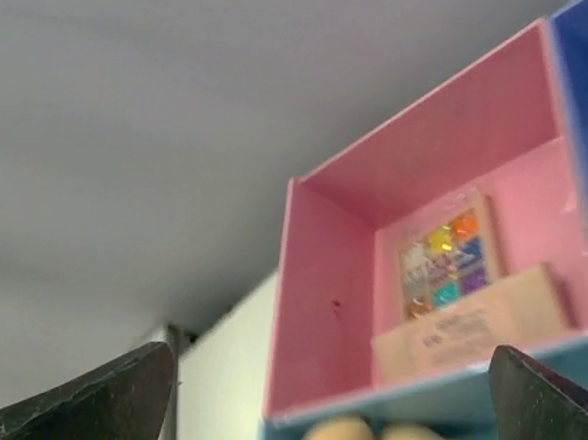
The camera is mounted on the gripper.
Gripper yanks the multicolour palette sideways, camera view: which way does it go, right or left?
Left.
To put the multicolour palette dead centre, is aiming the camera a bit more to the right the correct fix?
Yes.
